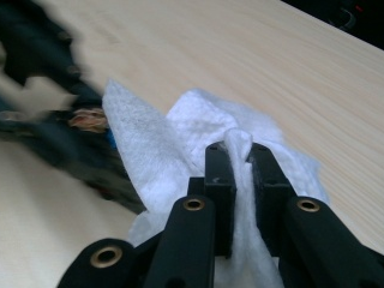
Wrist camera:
A string stretched from pixel [122, 210] to the white wet wipe @ [196, 131] would measure 84 millimetres.
Pixel [316, 214] and pixel [326, 18] are 1815 millimetres apart.
Weighing pixel [122, 210] against the white wet wipe @ [196, 131] for camera distance, the nearer is the white wet wipe @ [196, 131].
The range from the camera to pixel [179, 140] is 121 millimetres.
The distance between the lens and pixel [332, 48] is 365 millimetres.
Pixel [40, 273] has a depth from the camera of 144 millimetres.
Taking depth into account, pixel [40, 273] and pixel [332, 48] are 416 millimetres apart.
